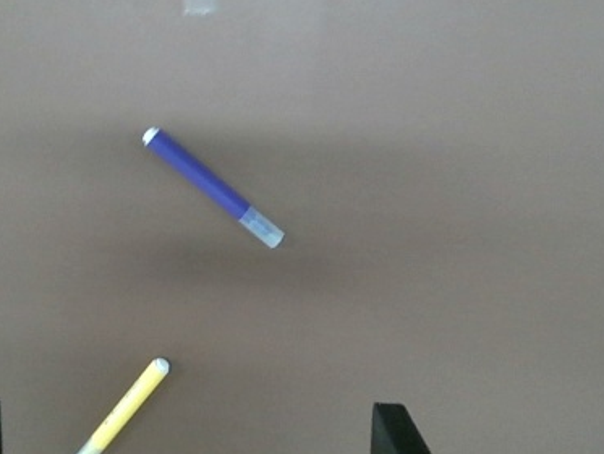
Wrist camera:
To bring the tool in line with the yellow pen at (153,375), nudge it left.
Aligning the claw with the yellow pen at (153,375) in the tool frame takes 5.3 centimetres to the left and 13.1 centimetres down.
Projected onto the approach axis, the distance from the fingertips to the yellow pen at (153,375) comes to 34.5 centimetres.
